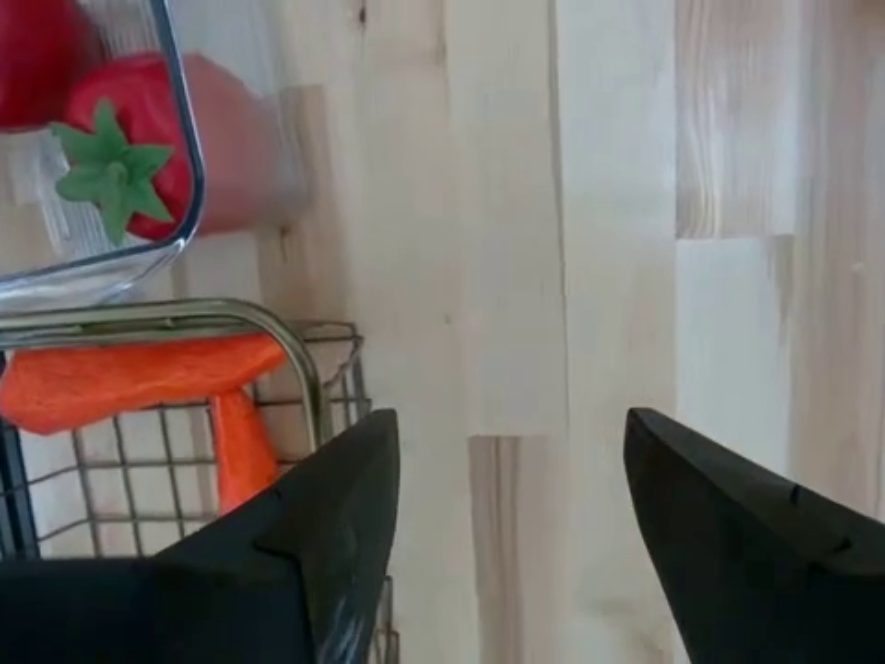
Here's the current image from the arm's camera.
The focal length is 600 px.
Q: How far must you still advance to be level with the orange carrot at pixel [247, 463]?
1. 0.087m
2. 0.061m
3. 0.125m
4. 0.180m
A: 3
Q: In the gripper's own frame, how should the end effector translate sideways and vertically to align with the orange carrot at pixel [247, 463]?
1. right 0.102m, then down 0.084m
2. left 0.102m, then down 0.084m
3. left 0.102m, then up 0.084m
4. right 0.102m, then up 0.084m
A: 2
